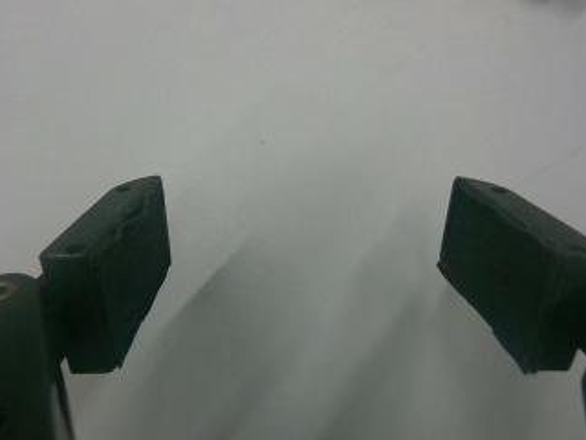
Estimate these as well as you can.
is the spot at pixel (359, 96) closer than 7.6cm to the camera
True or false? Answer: False
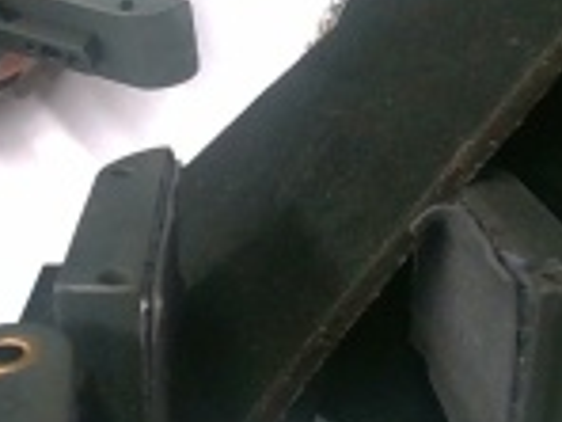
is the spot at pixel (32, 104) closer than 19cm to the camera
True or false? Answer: False
